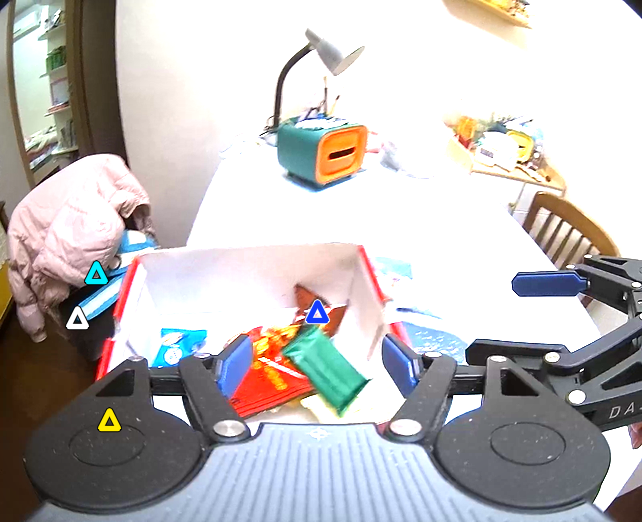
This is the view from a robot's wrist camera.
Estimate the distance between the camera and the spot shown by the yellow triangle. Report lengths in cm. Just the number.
5.2

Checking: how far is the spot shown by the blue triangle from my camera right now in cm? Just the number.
34.1

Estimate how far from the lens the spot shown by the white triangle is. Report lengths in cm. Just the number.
65.7

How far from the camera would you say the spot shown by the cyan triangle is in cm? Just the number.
70.5

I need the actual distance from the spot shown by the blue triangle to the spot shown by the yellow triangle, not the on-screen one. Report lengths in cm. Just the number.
29.4

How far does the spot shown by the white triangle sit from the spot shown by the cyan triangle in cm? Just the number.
14.7

